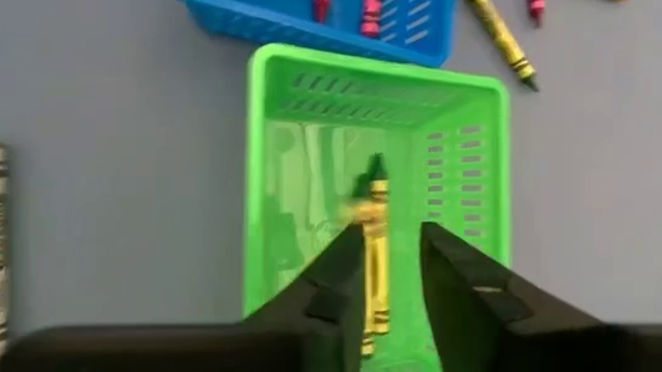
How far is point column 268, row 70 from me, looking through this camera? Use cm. The estimated depth of point column 268, row 70 from the camera is 14.6 cm.
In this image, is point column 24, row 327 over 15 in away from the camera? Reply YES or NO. NO
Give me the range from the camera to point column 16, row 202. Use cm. Point column 16, row 202 is at a depth of 16.2 cm.
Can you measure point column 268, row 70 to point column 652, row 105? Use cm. Point column 268, row 70 and point column 652, row 105 sit about 30.9 cm from each other.
